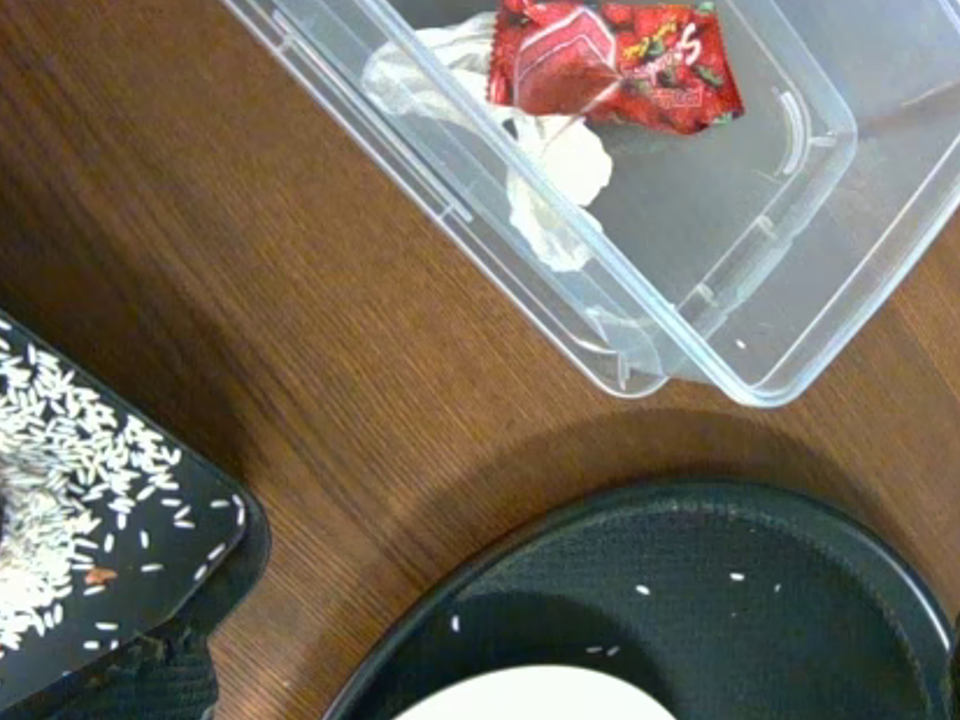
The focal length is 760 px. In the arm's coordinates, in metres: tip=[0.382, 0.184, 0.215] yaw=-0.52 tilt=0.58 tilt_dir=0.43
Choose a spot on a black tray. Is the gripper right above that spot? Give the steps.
Black tray: pixel (177, 598)
Spot straight below the gripper: (386, 472)
Gap right in the image ~ -0.074 m
Gap up in the image ~ -0.044 m
Image right, in the arm's axes = (cos(yaw), sin(yaw)) = (cos(-0.52), sin(-0.52)) = (0.868, -0.497)
Image up, in the arm's axes = (-sin(yaw), cos(yaw)) = (0.497, 0.868)
Move = gap right * image right + gap up * image up = -0.074 * (0.868, -0.497) + (-0.044) * (0.497, 0.868) = (-0.086, -0.001) m
Target = tip + move = (0.382, 0.184) + (-0.086, -0.001) = (0.296, 0.183) m
Length of the move = sqrt((-0.086)**2 + (-0.001)**2) = 0.086 m
Lined up (within 0.02 m)? 0.086 >= 0.02, so no
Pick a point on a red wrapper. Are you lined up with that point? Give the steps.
Red wrapper: pixel (612, 61)
Spot straight below the gripper: (386, 472)
Gap right in the image ~ 0.082 m
Gap up in the image ~ 0.166 m
Image right, in the arm's axes = (cos(yaw), sin(yaw)) = (cos(-0.52), sin(-0.52)) = (0.868, -0.497)
Image up, in the arm's axes = (-sin(yaw), cos(yaw)) = (0.497, 0.868)
Move = gap right * image right + gap up * image up = 0.082 * (0.868, -0.497) + 0.166 * (0.497, 0.868) = (0.154, 0.103) m
Target = tip + move = (0.382, 0.184) + (0.154, 0.103) = (0.536, 0.287) m
Length of the move = sqrt(0.154**2 + 0.103**2) = 0.185 m
Lined up (within 0.02 m)? 0.185 >= 0.02, so no
